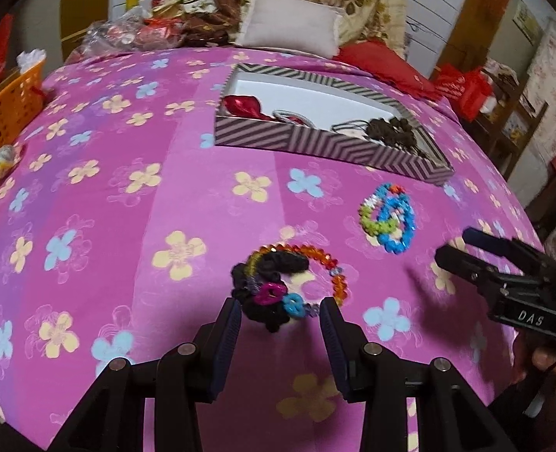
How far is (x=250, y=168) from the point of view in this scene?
0.758 feet

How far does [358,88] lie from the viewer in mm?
386

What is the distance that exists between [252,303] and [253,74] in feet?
1.283

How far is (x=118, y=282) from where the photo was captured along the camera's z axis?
14.1cm

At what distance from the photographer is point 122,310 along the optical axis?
0.426 ft

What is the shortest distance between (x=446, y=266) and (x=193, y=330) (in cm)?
18.6

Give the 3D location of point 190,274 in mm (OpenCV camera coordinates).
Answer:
(-61, 33, 157)

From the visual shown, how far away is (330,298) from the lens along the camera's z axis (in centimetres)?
11.2

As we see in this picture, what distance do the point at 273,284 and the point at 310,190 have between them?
4.61 inches

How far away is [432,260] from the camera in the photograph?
207 millimetres

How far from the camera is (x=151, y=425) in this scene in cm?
9.0

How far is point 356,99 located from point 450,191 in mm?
247

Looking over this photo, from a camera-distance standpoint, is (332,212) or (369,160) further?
(369,160)

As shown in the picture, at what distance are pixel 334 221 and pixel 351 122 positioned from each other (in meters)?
0.217

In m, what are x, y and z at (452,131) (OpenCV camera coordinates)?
(0.507, -0.288, 0.523)

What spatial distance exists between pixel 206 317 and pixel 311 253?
91 mm

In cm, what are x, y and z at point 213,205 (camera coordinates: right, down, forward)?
(-5.4, -1.8, 19.6)

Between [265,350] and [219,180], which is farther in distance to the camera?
[219,180]

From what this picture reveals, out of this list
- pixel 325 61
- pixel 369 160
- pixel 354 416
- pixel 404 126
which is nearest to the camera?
pixel 354 416

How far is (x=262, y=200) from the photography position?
208mm

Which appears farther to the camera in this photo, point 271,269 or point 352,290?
point 352,290

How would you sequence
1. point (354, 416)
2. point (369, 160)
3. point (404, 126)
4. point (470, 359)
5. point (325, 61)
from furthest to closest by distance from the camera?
point (325, 61) → point (404, 126) → point (369, 160) → point (470, 359) → point (354, 416)

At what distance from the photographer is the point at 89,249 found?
149mm
